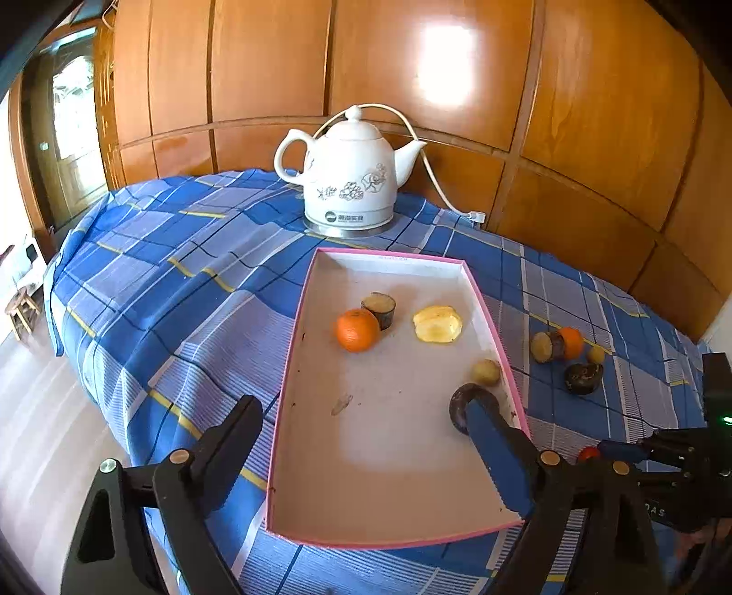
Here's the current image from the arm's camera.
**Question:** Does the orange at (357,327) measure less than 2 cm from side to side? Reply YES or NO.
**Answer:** NO

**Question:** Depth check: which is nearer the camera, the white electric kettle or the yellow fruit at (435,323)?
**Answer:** the yellow fruit

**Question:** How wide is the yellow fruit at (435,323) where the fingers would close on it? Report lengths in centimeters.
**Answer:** 4.8 cm

